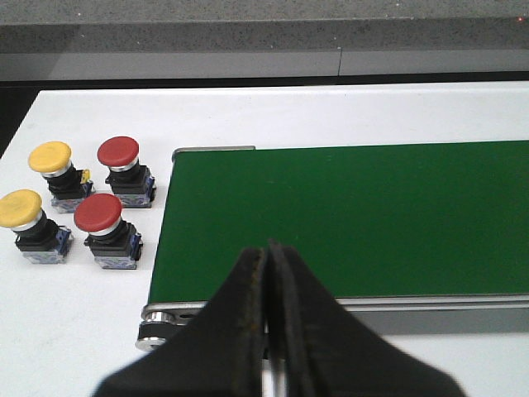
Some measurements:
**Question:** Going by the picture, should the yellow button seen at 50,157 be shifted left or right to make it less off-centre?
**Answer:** right

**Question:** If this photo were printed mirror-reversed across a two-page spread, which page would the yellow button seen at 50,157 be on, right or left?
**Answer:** right

